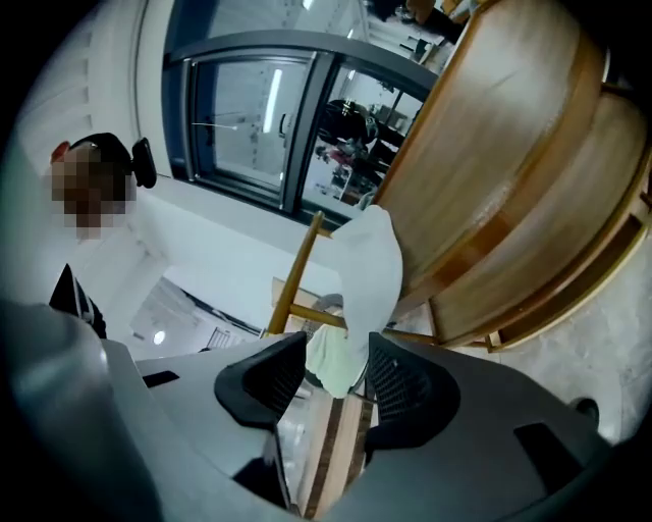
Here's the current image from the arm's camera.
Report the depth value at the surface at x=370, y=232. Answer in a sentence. The camera is 23.7 centimeters from the surface at x=370, y=232.
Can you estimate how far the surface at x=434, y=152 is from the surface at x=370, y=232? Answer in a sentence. I'd say 15.5 centimeters.
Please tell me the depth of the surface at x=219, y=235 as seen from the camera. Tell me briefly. Approximately 83.1 centimeters.
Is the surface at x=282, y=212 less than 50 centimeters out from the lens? nope
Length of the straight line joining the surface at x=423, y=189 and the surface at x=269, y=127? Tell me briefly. About 92.8 centimeters apart.
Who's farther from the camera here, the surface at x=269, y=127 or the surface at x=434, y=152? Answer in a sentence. I'd go with the surface at x=269, y=127.
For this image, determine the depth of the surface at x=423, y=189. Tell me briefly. Roughly 18.0 centimeters from the viewpoint.
